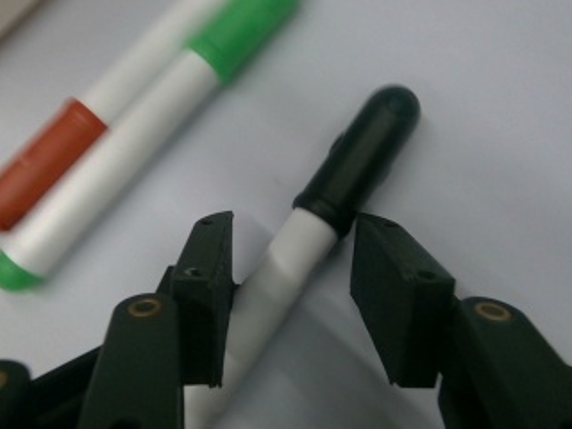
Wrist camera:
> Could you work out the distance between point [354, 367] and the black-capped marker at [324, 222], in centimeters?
4.0 centimetres.
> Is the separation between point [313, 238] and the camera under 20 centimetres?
Yep.
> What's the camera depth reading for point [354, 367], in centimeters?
10.5 centimetres.
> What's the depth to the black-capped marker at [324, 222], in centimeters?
10.5 centimetres.
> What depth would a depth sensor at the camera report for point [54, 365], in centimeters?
10.6 centimetres.
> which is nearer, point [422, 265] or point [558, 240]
Point [422, 265].
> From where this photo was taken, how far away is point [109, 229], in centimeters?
11.6 centimetres.
